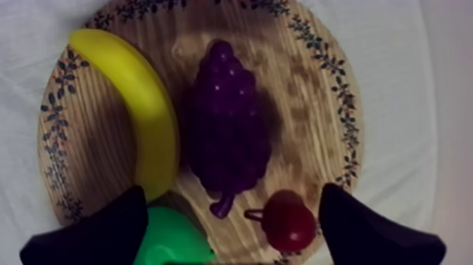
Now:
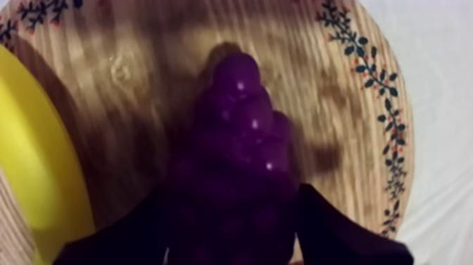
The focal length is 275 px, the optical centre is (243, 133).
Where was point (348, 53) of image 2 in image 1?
[308, 46]
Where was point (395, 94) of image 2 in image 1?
[344, 74]
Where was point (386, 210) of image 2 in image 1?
[346, 156]
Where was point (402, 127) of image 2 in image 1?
[350, 96]
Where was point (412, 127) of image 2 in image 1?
[358, 97]
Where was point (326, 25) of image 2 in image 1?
[294, 30]
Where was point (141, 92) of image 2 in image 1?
[188, 64]
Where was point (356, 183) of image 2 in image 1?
[320, 132]
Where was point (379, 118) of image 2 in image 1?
[333, 88]
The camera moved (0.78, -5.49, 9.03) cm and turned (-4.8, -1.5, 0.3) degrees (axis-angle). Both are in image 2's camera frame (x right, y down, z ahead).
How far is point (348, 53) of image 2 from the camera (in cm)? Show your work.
Match in image 1: (308, 46)
Lens distortion: too large to triangulate
Depth ~ 13.9 cm
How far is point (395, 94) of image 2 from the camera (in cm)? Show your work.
Match in image 1: (344, 74)
Lens distortion: too large to triangulate
Depth ~ 15.4 cm
